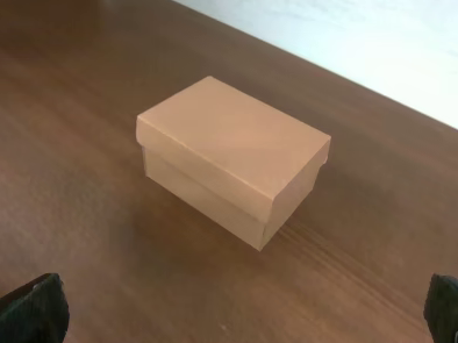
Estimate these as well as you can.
the box @ (x=234, y=155) sideways correction: Left 2.0 cm
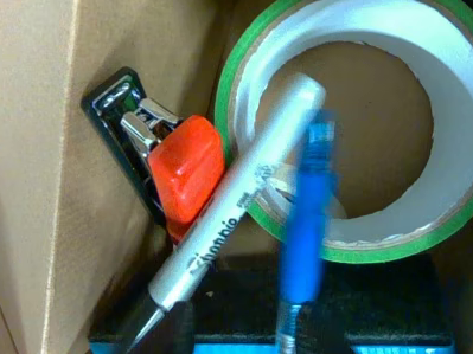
the pale tape roll @ (x=382, y=10) sideways correction: Right 4.3 cm
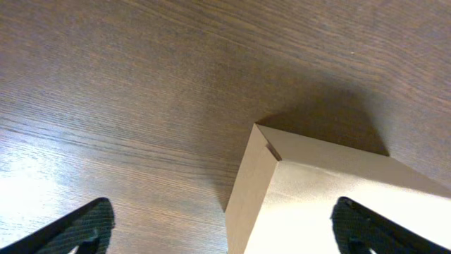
the box @ (x=299, y=171) sideways correction: Right 6.0 cm
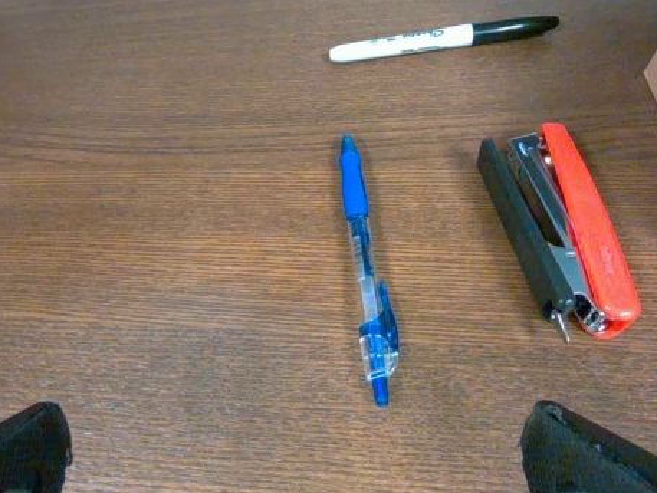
the stapler @ (x=541, y=187) sideways correction: Right 10.7 cm
